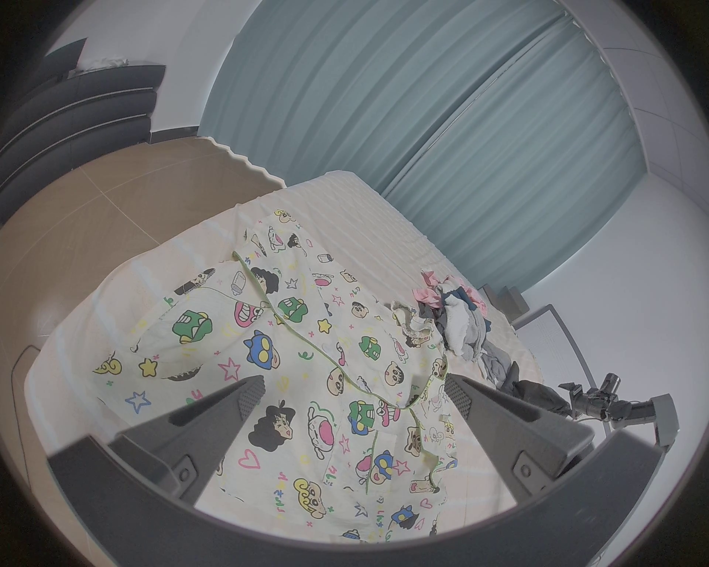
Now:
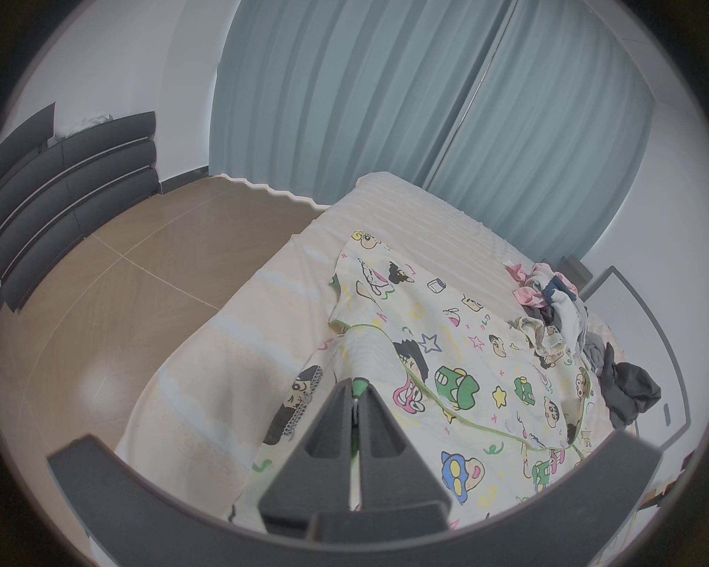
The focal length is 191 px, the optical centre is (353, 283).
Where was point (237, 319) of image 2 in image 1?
[183, 240]
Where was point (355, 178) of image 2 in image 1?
[324, 171]
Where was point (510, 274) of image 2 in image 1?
[424, 278]
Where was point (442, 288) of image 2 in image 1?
[328, 260]
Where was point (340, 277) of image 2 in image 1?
[248, 232]
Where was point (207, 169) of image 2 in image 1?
[197, 130]
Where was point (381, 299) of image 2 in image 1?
[272, 251]
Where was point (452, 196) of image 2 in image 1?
[409, 208]
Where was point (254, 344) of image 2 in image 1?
[187, 253]
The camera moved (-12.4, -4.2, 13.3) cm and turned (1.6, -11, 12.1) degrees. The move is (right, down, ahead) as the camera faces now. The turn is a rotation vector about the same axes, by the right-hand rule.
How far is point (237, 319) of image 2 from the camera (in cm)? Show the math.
Same point in image 1: (183, 240)
Lens distortion: too large to triangulate
Estimated depth: about 16.0 cm
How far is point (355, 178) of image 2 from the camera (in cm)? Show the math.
Same point in image 1: (324, 171)
Lens distortion: too large to triangulate
Estimated depth: about 119.1 cm
